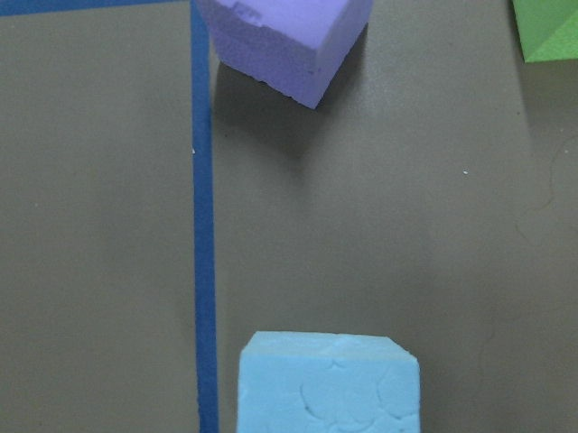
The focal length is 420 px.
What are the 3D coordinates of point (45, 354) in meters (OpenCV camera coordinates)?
(-0.118, 0.068, 0.201)

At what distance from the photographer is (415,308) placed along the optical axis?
199 millimetres

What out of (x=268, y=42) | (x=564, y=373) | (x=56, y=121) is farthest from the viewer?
(x=56, y=121)

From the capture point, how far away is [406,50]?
219 millimetres

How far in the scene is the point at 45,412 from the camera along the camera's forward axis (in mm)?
197

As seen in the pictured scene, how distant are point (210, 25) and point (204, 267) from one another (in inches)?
4.41

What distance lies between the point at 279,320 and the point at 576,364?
0.140 metres

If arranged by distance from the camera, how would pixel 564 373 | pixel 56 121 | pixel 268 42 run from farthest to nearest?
pixel 56 121, pixel 564 373, pixel 268 42

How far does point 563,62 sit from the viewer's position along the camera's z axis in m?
0.215

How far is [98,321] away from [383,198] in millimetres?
152

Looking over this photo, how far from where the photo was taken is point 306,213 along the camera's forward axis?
20.7 centimetres

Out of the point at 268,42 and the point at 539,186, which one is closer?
the point at 268,42

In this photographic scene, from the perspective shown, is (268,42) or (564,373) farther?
(564,373)

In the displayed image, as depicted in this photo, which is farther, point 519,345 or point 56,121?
point 56,121

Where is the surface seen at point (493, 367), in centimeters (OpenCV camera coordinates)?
(9.5, 7.1, 19.4)

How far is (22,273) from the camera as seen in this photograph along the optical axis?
207 millimetres

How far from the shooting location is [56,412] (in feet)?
0.646

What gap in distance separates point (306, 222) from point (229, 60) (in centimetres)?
9.1

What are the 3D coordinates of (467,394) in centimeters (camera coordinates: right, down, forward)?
(8.2, 8.3, 19.3)

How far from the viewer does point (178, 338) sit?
0.657ft

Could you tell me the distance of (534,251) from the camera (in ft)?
0.661

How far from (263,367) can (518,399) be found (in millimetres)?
130

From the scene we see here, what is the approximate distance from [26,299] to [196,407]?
3.91 inches
